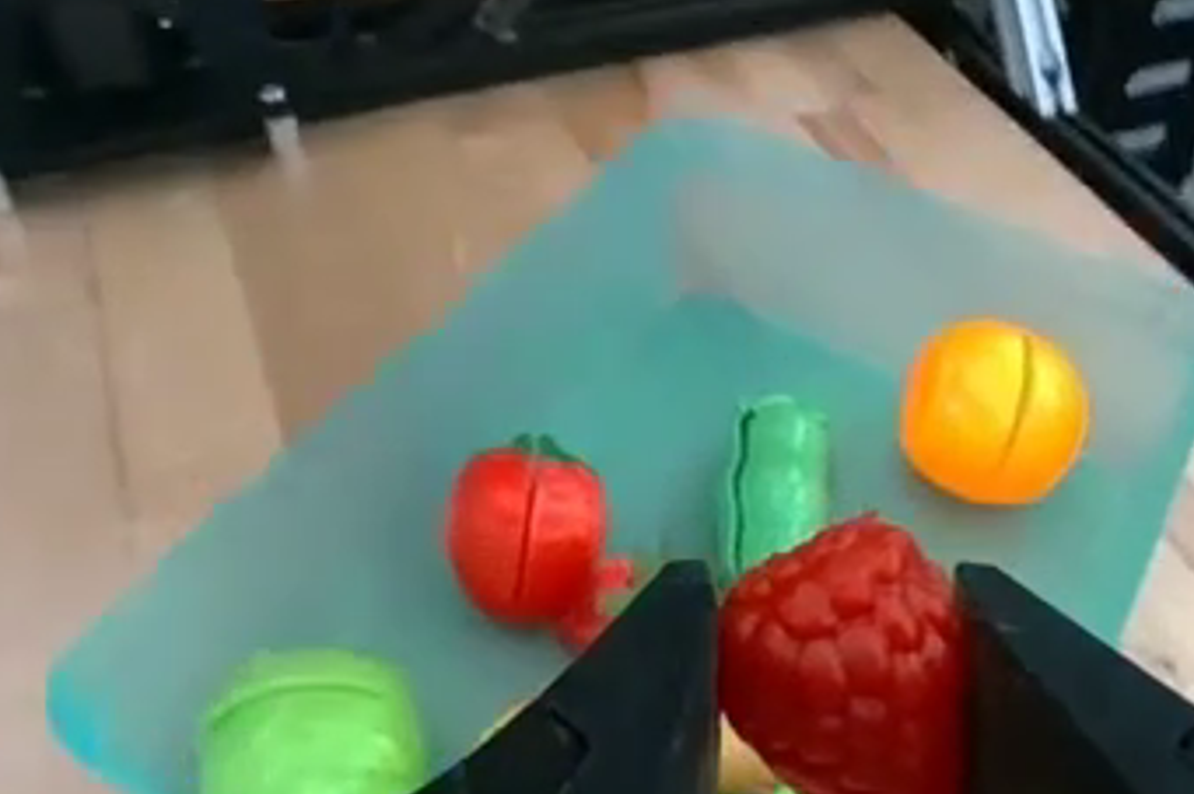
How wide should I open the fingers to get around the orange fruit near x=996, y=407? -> About 5.2cm.
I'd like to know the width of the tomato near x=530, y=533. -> Approximately 3.9cm.
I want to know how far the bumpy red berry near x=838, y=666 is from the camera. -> The bumpy red berry near x=838, y=666 sits about 9.1cm away.
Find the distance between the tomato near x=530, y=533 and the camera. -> Roughly 28.6cm.
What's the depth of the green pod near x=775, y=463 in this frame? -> About 31.8cm.
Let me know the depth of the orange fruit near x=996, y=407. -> Roughly 31.6cm.
